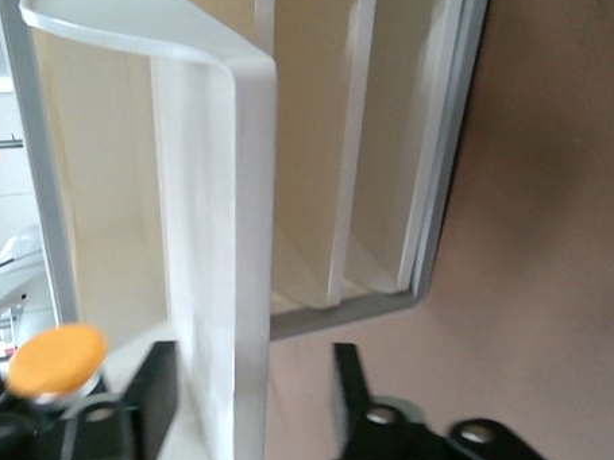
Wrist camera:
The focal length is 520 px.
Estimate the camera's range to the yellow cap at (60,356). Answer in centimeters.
roughly 20.8 cm
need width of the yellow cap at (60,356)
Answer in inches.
roughly 1.5 in
